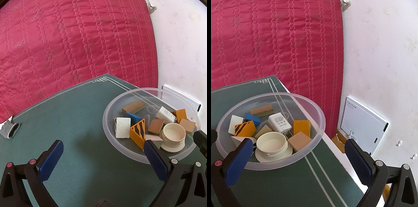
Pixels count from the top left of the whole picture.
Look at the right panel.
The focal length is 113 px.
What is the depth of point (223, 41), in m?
0.416
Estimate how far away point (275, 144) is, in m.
0.173
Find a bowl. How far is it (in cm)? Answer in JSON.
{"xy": [316, 114], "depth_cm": 23.7}
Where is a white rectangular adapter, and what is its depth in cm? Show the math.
Location: (279, 122)
Edges: (272, 114), (287, 134)
Span in the image = sqrt((287 - 272)^2 + (134 - 114)^2) = 25 px
True span: about 4.8 cm
Distance from the camera = focal length * true span / span in the image = 113 * 4.8 / 25 = 21.7 cm
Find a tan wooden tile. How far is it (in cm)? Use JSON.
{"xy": [300, 140], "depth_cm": 18.3}
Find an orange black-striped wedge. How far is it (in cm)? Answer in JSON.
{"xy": [244, 128], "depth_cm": 19.7}
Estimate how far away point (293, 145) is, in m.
0.177
